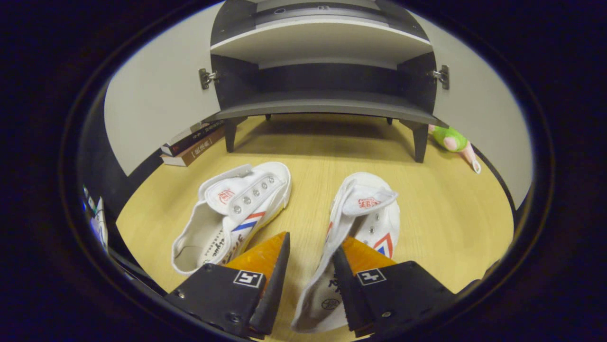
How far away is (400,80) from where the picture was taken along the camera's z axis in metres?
0.32

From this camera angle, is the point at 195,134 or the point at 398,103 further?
the point at 195,134

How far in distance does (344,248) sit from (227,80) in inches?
17.02

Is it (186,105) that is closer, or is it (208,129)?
(186,105)

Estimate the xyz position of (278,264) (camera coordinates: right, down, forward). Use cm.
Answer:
(-1.9, 7.2, 8.9)

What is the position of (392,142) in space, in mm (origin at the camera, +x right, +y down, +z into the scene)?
(240, -100, 355)

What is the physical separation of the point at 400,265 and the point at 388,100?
0.35m

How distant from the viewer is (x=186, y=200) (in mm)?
237

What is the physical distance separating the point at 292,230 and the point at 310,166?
15.0 cm

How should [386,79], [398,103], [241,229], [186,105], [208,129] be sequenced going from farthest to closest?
[208,129], [386,79], [398,103], [186,105], [241,229]

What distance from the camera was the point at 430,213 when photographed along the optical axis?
18.3 centimetres

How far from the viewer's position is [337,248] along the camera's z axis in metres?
0.12

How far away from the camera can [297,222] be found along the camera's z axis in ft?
0.66

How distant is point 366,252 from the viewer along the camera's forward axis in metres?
0.10

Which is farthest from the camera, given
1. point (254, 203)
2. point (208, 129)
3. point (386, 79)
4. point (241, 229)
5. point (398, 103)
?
point (208, 129)

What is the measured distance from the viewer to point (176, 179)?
29.5 centimetres

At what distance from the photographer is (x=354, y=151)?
32.6 cm

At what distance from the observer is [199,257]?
0.416 ft

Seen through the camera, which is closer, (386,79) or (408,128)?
(386,79)

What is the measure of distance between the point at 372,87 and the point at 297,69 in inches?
10.08

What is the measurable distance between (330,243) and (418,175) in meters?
0.26

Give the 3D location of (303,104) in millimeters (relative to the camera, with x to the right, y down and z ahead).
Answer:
(-1, -134, 231)

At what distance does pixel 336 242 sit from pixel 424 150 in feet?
0.98
